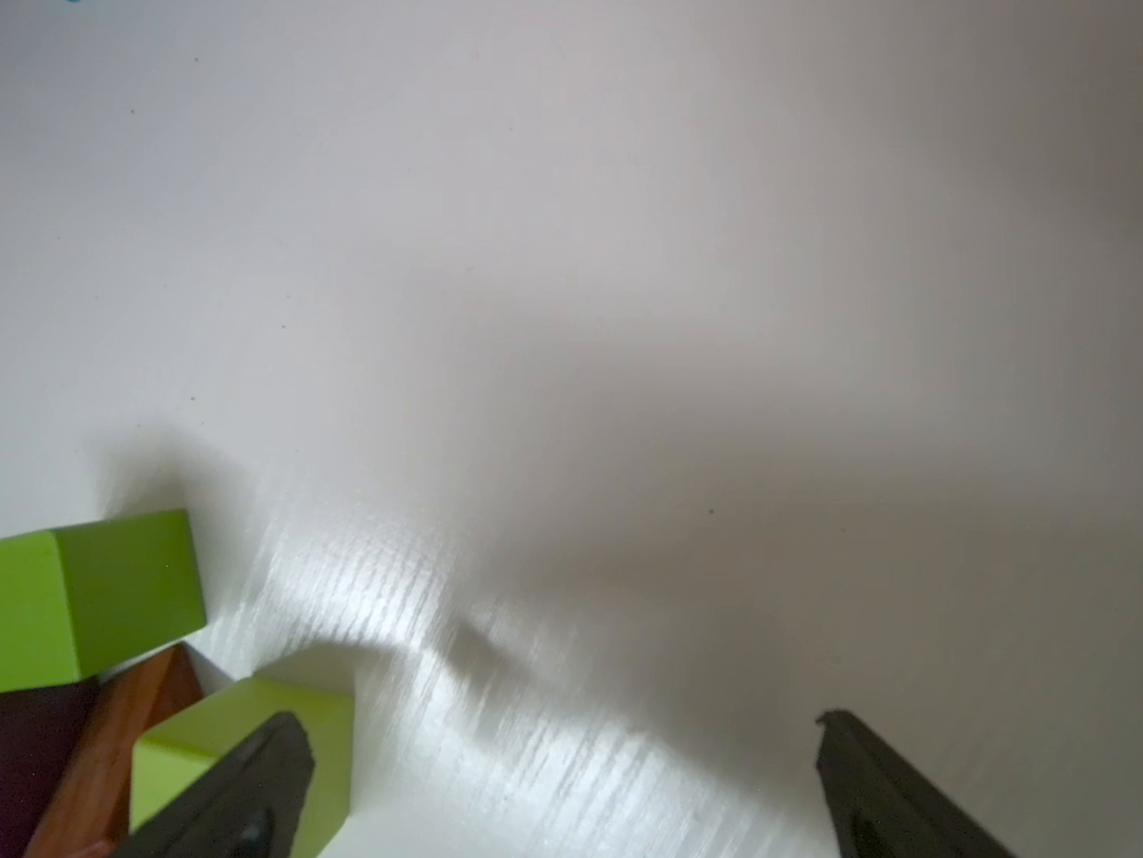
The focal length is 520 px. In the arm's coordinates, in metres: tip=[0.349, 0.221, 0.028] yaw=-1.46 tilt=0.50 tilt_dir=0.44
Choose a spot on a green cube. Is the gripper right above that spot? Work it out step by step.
Green cube: at (333, 758)
Going straight down, the gripper lands at: (566, 695)
Offset right in the picture ≈ -0.052 m
Offset up in the picture ≈ -0.014 m
Picture right, in the arm's axes = (cos(yaw), sin(yaw)) = (cos(-1.46), sin(-1.46)) = (0.111, -0.994)
Picture up, in the arm's axes = (-sin(yaw), cos(yaw)) = (0.994, 0.111)
Move = offset right × picture right + offset up × picture up = -0.052 × (0.111, -0.994) + (-0.014) × (0.994, 0.111) = (-0.020, 0.050) m
New position = tip + move = (0.349, 0.221) + (-0.020, 0.050) = (0.329, 0.271) m
Length of the move = √((-0.020)² + 0.050²) = 0.054 m
Lined up (within 0.02 m)? 0.054 ≥ 0.02, so no
